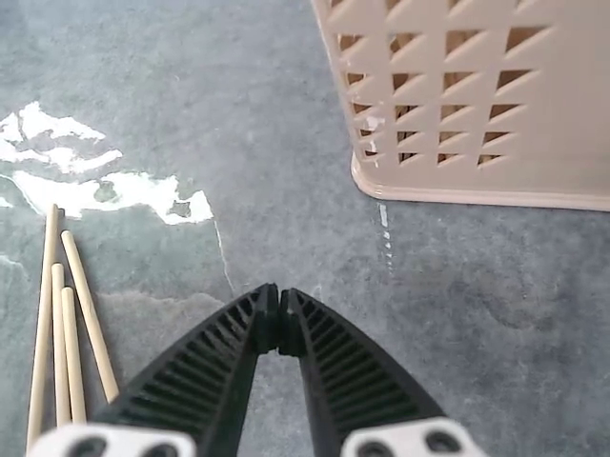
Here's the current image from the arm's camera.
the beige slotted basket located at [477, 106] depth:
13.9cm
estimated depth of the surface at [200, 301]:
21.2cm
the surface at [524, 55] range from camera:
11.6cm
foreground pick, the surface at [50, 273] vs the surface at [418, 179]:
the surface at [418, 179]
straight-line distance the beige slotted basket located at [477, 106] to the surface at [524, 55]:
2.4cm
